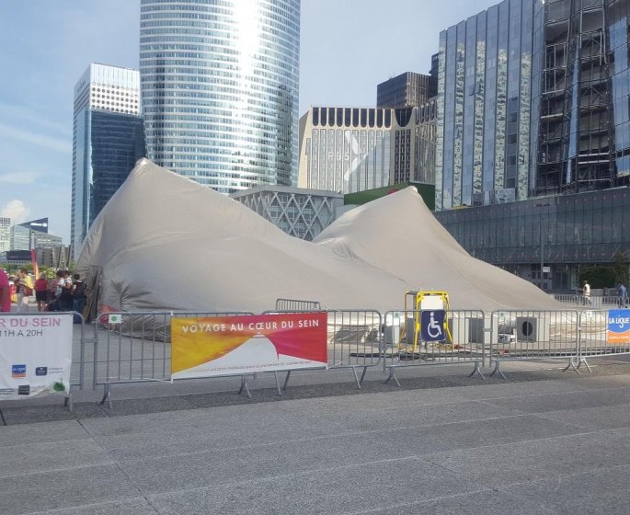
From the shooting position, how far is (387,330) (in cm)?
1205

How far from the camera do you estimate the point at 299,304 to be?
17.2 metres

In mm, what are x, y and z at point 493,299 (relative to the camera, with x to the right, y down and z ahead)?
(6065, 1423, 21391)

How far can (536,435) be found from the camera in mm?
7527

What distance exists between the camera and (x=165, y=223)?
66.0 ft

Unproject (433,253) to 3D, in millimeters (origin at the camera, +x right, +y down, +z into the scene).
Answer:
(4328, -151, 22953)

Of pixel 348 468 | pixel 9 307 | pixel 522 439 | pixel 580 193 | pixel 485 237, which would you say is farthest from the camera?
pixel 485 237

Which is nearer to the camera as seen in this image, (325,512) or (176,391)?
(325,512)

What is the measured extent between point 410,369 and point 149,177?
12692 mm

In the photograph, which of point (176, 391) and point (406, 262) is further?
point (406, 262)

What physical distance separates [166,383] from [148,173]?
41.4 ft

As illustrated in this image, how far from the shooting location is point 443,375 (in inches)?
473

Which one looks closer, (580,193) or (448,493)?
(448,493)

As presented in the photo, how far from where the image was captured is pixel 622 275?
52.4 metres

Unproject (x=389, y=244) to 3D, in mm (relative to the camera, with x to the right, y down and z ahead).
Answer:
(2704, -484, 22844)

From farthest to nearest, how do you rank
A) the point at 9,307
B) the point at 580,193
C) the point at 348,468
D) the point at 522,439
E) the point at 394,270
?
the point at 580,193, the point at 394,270, the point at 9,307, the point at 522,439, the point at 348,468

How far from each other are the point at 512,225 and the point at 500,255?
12.9 ft

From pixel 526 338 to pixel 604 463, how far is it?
7595 mm

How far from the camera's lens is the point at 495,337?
13.6m

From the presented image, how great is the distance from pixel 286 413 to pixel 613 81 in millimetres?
68145

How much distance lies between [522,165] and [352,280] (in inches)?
2636

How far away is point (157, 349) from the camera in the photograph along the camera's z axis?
47.7ft

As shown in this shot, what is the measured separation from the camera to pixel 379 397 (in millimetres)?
9805
